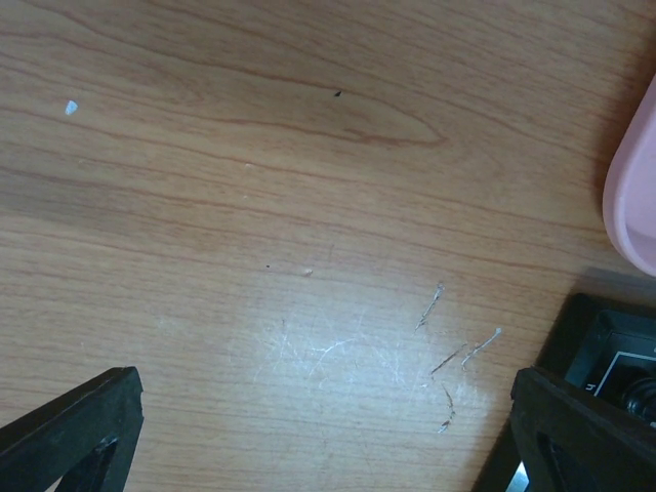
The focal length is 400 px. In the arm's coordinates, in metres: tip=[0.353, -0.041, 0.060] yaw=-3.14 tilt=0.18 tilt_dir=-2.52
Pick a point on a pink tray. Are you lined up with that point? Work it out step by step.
Pink tray: at (629, 190)
Spot straight below the gripper: (306, 303)
Offset right in the picture ≈ 0.114 m
Offset up in the picture ≈ 0.038 m
Picture right, in the arm's axes = (cos(yaw), sin(yaw)) = (cos(-3.14), sin(-3.14)) = (-1.000, -0.002)
Picture up, in the arm's axes = (-sin(yaw), cos(yaw)) = (0.002, -1.000)
Move = offset right × picture right + offset up × picture up = 0.114 × (-1.000, -0.002) + 0.038 × (0.002, -1.000) = (-0.114, -0.038) m
Target = tip + move = (0.353, -0.041) + (-0.114, -0.038) = (0.239, -0.079) m
Distance to move = √((-0.114)² + (-0.038)²) = 0.120 m
Lined up (within 0.02 m)? 0.120 ≥ 0.02, so no
